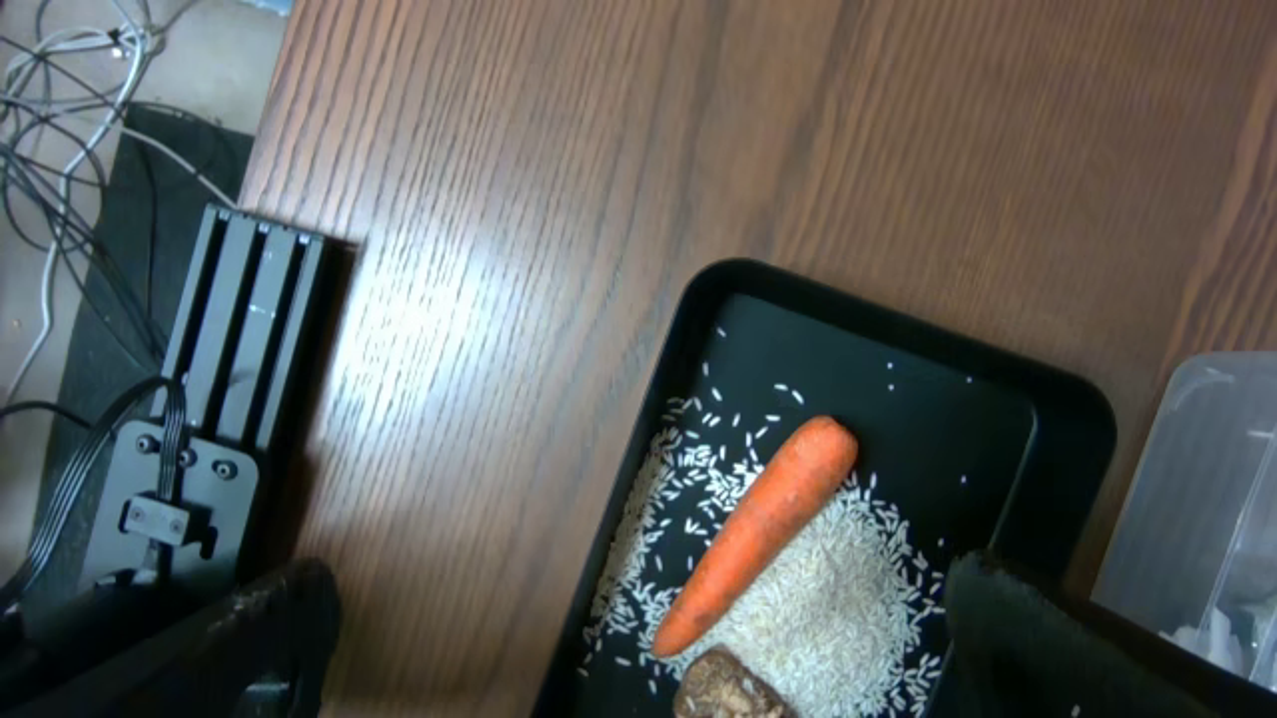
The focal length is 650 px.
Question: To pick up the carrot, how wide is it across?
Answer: 2.6cm

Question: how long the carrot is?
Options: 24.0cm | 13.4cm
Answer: 13.4cm

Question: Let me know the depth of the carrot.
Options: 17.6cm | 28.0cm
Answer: 28.0cm

